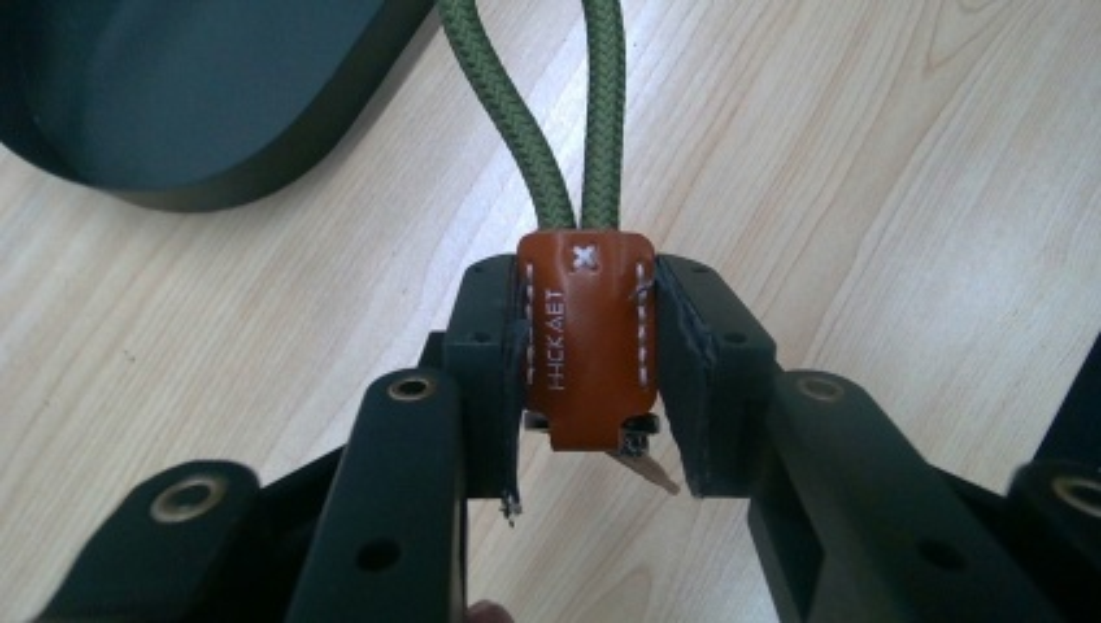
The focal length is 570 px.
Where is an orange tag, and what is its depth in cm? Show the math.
Pixel: (585, 266)
Endpoints: (584, 233), (591, 451)
Apparent span = sqrt((591 - 584)^2 + (451 - 233)^2) = 218 px
Physical span: about 3.8 cm
Distance = focal length * physical span / apparent span = 570 * 3.8 / 218 = 9.9 cm
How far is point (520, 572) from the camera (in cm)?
20.8
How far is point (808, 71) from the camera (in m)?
0.221
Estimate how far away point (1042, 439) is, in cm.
20.5
